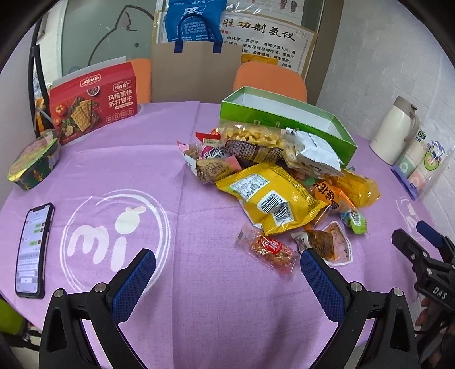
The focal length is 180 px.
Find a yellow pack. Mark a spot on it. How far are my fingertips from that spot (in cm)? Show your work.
Where the fingertips would meet: pixel (228, 245), depth ≈ 13.1 cm
Yellow pack: pixel (277, 204), depth ≈ 17.3 cm
Ahead = object depth − fingertip depth = 17.3 − 13.1 = 4.2 cm
Right of the fingertips ≈ 5.0 cm
Down from the fingertips ≈ -3.0 cm
Distance = √(ahead² + right² + down²) = √(4.2² + 5.0² + (-3.0)²) = 7.2 cm
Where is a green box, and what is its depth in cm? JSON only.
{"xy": [256, 103], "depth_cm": 44.4}
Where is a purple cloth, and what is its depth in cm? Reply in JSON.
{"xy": [215, 308], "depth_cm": 13.2}
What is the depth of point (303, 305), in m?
0.14
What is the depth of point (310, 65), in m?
0.77
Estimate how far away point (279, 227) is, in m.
0.17
